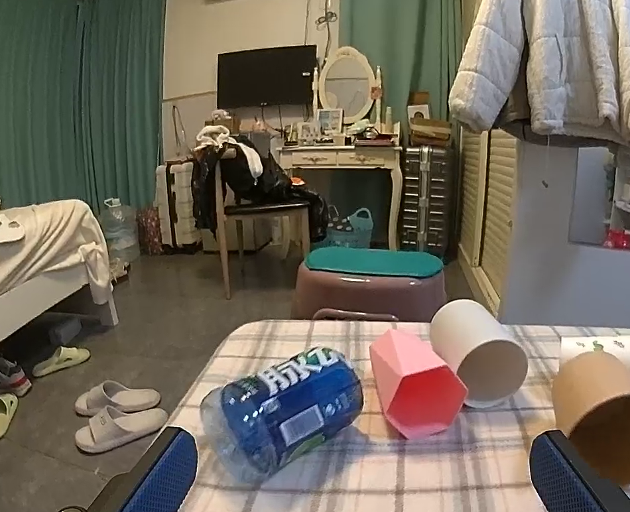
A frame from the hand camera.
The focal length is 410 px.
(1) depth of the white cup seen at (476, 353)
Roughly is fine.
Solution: About 31 centimeters.
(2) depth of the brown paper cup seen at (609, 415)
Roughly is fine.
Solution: About 25 centimeters.
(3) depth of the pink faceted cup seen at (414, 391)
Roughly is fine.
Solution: About 28 centimeters.
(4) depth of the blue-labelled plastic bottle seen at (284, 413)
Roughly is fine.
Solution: About 25 centimeters.
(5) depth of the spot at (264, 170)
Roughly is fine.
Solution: About 196 centimeters.
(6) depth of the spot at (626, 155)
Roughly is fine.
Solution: About 100 centimeters.
